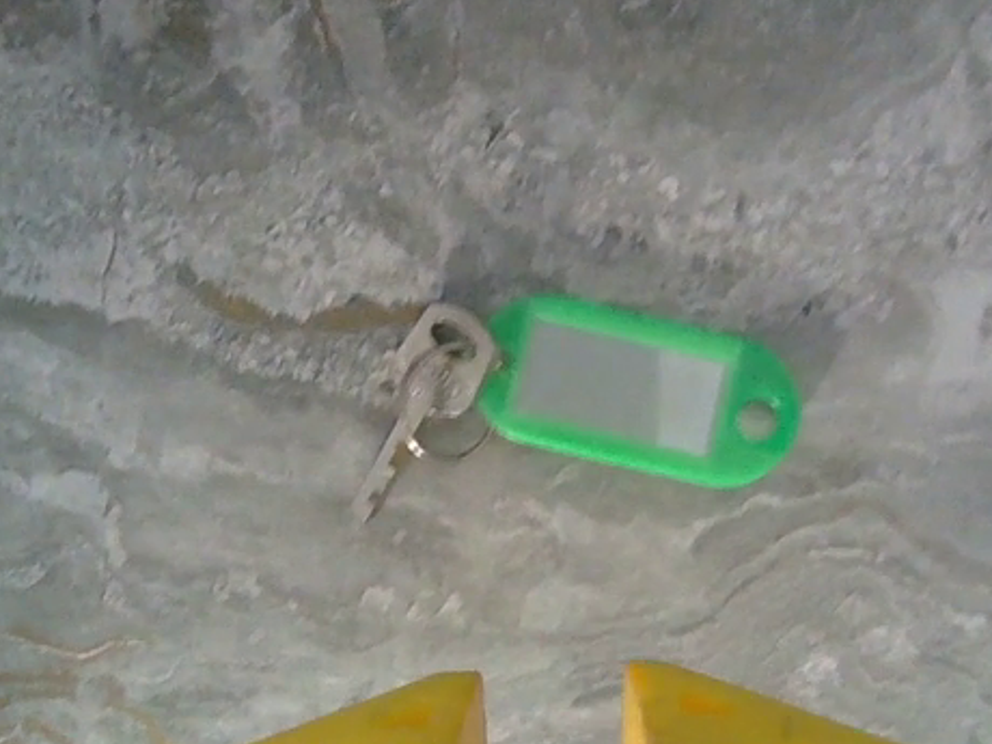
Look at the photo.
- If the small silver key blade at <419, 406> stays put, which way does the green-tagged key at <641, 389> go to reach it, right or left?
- left
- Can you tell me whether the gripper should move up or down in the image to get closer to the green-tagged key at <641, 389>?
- up
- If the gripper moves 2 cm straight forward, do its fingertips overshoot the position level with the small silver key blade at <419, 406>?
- no
